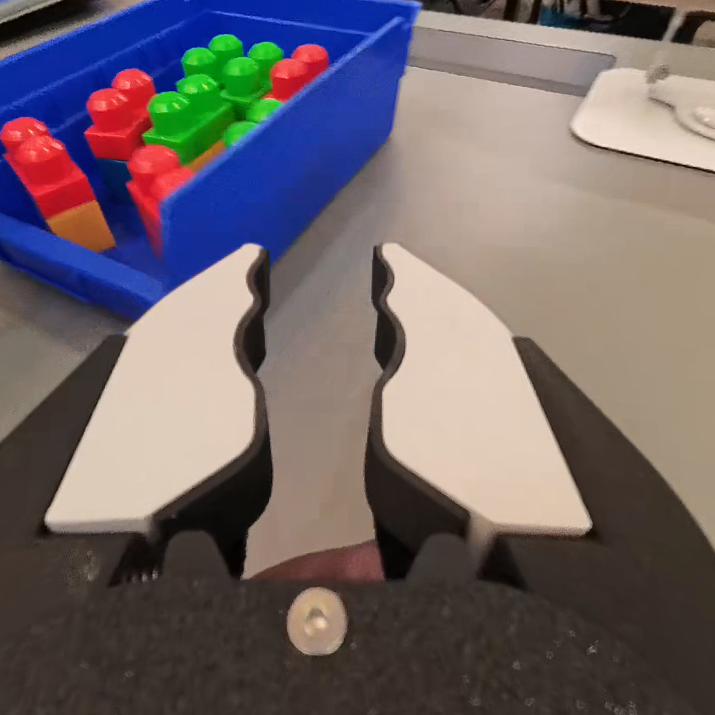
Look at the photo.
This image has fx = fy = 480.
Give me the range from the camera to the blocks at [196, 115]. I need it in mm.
I'd say 301 mm.
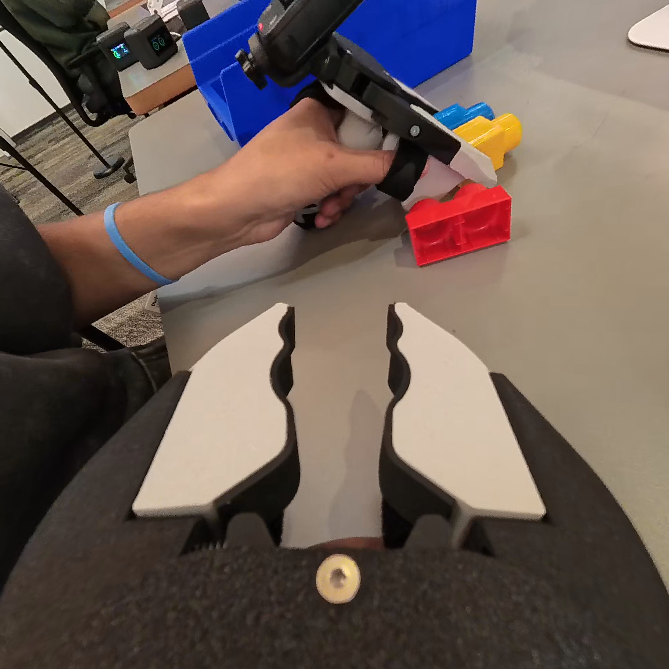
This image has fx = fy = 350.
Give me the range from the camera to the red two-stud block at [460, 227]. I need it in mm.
I'd say 229 mm.
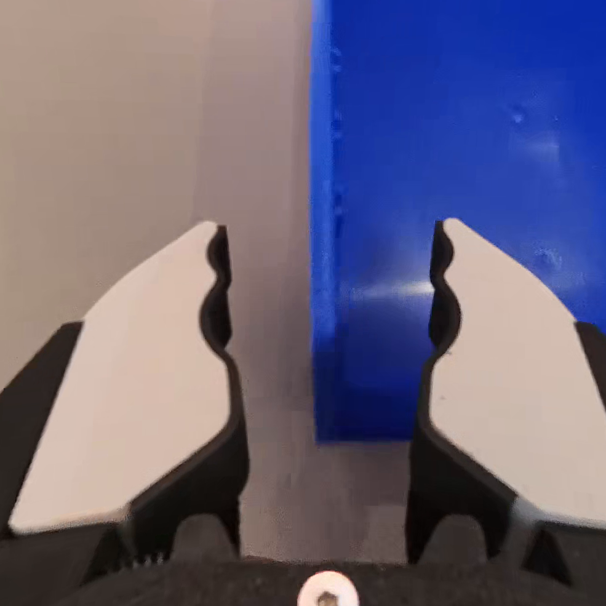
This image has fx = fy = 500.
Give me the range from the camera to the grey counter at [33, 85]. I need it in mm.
I'd say 220 mm.
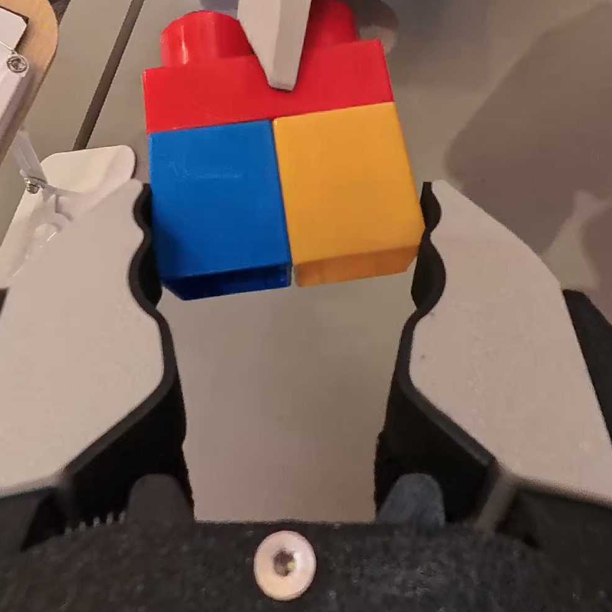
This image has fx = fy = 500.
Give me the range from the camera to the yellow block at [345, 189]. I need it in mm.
I'd say 113 mm.
